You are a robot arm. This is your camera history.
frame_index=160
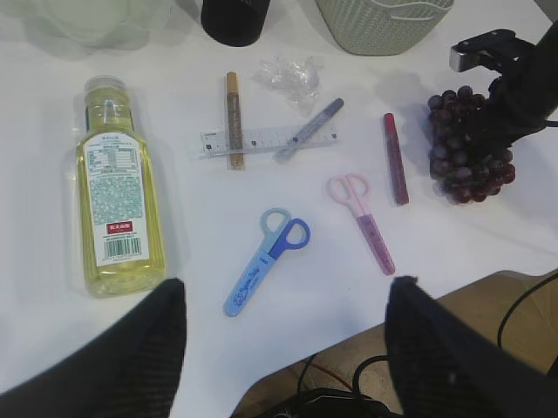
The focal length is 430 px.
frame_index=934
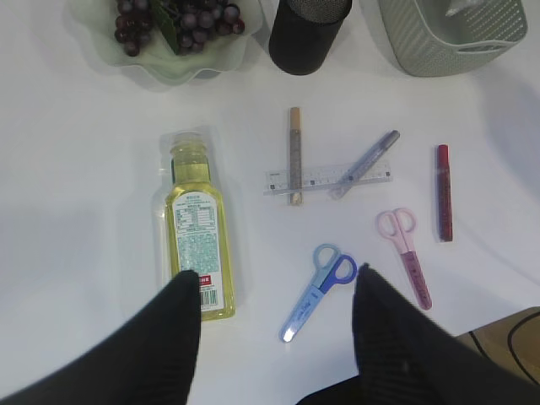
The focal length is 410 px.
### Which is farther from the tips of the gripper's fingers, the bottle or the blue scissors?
blue scissors

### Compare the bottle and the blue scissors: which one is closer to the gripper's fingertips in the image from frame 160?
bottle

